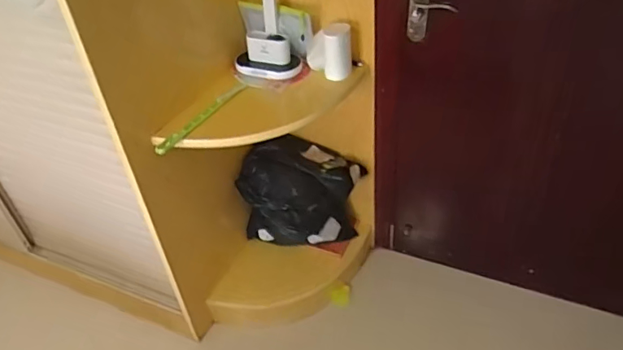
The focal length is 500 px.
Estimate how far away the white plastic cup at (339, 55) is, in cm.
131.4
